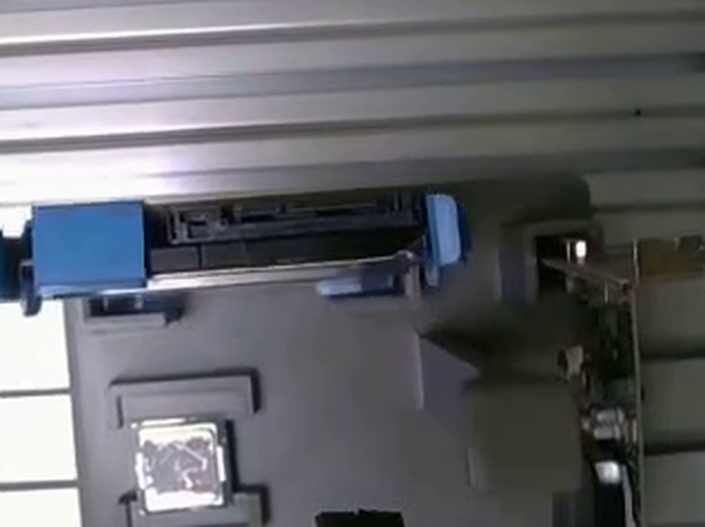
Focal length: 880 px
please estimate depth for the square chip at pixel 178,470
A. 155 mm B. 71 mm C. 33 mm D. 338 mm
D
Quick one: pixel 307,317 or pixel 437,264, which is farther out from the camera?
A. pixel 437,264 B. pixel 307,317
B
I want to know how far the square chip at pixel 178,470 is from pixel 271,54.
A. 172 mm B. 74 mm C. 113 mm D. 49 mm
A
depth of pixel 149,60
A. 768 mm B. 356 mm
B
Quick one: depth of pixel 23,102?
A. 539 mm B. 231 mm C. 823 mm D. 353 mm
D
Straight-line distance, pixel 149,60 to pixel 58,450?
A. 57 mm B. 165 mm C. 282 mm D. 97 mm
B
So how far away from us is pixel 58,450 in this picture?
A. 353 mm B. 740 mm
A
